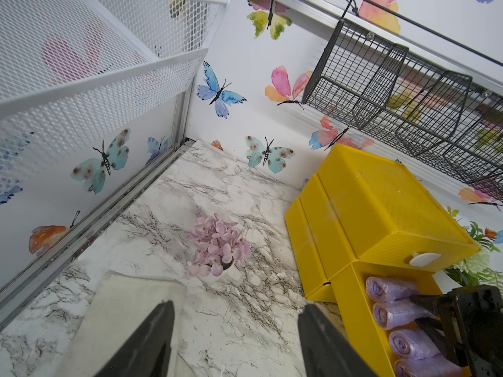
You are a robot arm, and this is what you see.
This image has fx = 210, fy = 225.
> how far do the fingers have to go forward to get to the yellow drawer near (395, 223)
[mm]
The axial distance from the jaws to the yellow drawer near (395, 223) is 175mm.
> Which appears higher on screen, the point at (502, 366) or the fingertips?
The fingertips are higher in the camera image.
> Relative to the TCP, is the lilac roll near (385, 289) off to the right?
Yes
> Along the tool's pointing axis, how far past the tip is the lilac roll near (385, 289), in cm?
To be level with the lilac roll near (385, 289), the gripper must still advance 18.2cm.
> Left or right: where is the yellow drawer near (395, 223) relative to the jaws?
In this image, the yellow drawer near (395, 223) sits on the gripper's right.
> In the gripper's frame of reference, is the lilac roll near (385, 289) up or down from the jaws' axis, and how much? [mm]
In the gripper frame, the vertical correction needed to align with the lilac roll near (385, 289) is 206mm down.
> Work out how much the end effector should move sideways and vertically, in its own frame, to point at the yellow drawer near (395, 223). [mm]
In the gripper's own frame, pointing the fingers straight at the yellow drawer near (395, 223) calls for a shift of 218mm to the right and 76mm down.
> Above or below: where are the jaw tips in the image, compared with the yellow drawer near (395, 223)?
The jaw tips appear below the yellow drawer near (395, 223) in the image.
